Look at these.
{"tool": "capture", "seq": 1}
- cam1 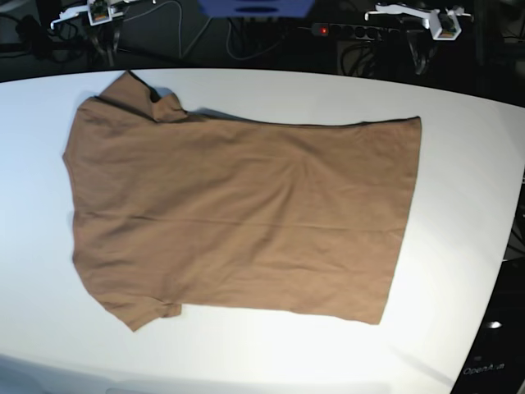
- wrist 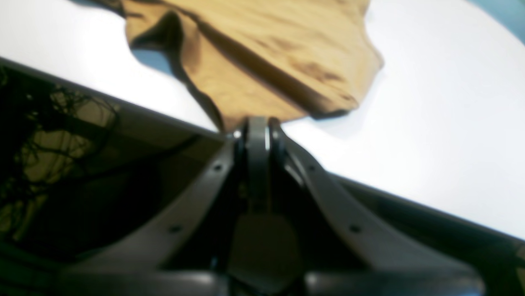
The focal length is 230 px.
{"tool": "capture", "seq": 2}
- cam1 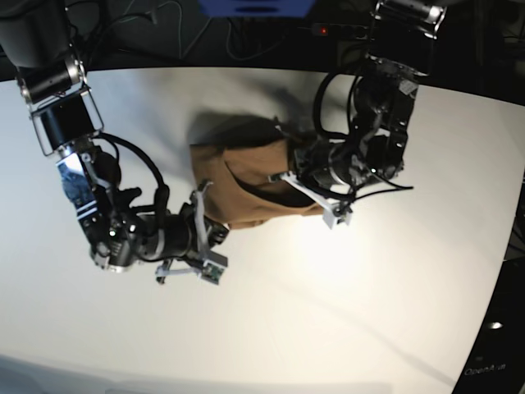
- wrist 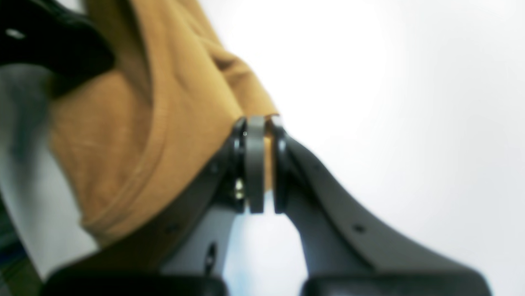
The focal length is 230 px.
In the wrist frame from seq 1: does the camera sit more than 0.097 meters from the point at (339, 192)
no
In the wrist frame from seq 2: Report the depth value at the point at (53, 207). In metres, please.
0.208 meters.
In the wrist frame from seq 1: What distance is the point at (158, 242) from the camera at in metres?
The depth is 0.054 meters.
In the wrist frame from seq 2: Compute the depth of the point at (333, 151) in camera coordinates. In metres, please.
That's 0.222 meters.
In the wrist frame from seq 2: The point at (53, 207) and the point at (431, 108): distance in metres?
Estimated: 0.370 meters.
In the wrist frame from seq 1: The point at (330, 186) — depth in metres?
Close to 0.074 meters.
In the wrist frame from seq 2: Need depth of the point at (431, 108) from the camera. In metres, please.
Maybe 0.224 meters.
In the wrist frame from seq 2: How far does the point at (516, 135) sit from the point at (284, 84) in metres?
I'd say 0.237 meters.
